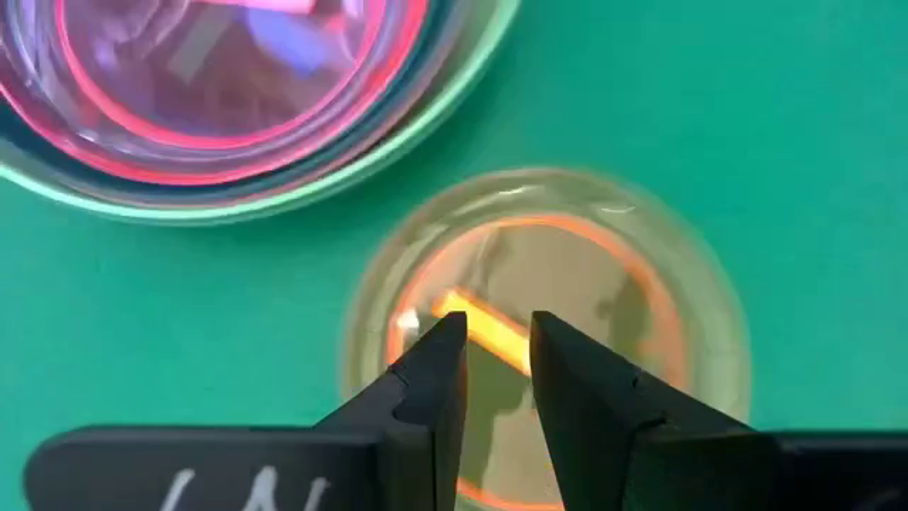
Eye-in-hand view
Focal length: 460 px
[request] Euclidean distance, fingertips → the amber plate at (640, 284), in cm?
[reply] 10.4
